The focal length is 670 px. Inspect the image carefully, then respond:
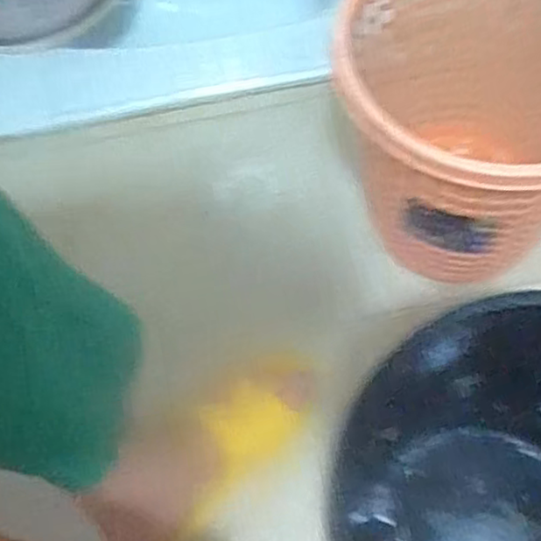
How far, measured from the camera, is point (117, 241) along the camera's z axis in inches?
30.69

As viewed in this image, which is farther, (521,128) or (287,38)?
(287,38)

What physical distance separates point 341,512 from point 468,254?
266 millimetres

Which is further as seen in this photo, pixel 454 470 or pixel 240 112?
pixel 240 112

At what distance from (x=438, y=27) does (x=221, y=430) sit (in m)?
0.430

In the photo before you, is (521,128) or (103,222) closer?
(521,128)

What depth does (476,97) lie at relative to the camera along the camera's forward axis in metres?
0.702

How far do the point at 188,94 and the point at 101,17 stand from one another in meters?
0.196

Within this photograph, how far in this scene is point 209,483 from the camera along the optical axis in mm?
611

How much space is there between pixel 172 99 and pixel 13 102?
0.983 feet

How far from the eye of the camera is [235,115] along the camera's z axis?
33.73 inches

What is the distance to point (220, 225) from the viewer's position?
2.507ft

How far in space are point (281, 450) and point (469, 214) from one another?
0.275m

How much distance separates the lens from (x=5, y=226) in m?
0.421

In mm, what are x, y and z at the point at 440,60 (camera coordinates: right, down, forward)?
(172, -212, 659)

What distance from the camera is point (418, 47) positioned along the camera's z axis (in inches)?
25.20

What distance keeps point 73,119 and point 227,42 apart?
228 millimetres

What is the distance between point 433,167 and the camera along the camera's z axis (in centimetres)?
46.9

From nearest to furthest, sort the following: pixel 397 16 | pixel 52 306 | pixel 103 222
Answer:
pixel 52 306 < pixel 397 16 < pixel 103 222

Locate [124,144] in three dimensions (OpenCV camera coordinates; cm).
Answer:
(-18.2, -16.0, 85.6)

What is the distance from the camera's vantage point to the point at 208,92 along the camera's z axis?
0.859 m

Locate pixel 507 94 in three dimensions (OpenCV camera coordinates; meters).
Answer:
(0.254, -0.189, 0.696)

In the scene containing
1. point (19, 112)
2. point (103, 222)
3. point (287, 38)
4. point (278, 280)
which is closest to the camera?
point (278, 280)
